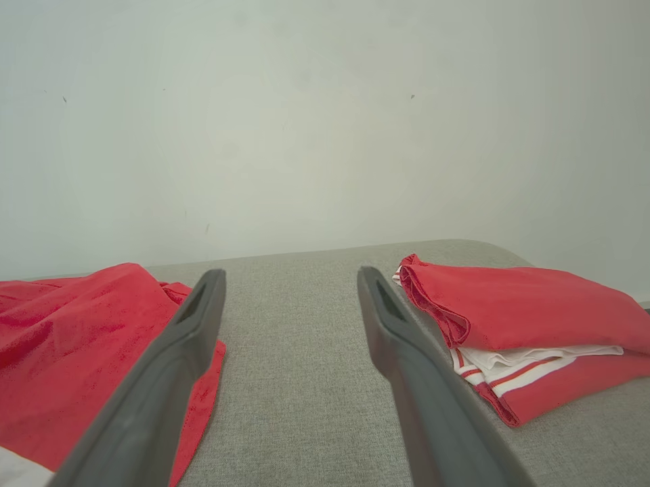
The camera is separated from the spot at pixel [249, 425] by 22.0 cm.
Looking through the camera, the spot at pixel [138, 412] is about 5.9 cm away.
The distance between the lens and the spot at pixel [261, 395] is 24.3 cm.
